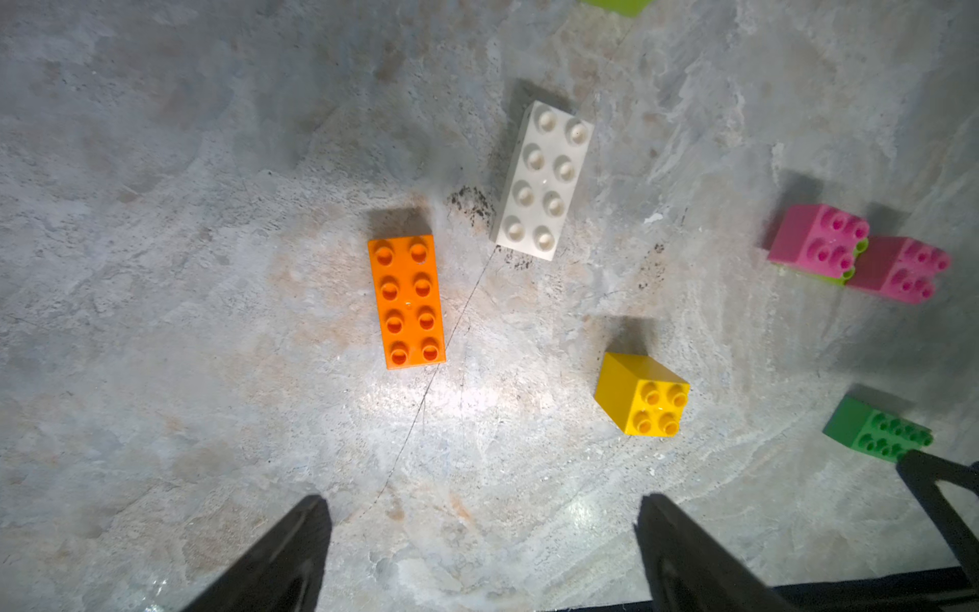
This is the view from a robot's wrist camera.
distance from fingertips to the yellow brick near (640,393)? Tell me briefly.
My estimate: 12.6 cm.
distance from fingertips to the orange brick near (403,258)? Tell me briefly.
My estimate: 11.3 cm.
distance from fingertips to the pink brick near (821,232)? Tell me briefly.
My estimate: 23.0 cm.
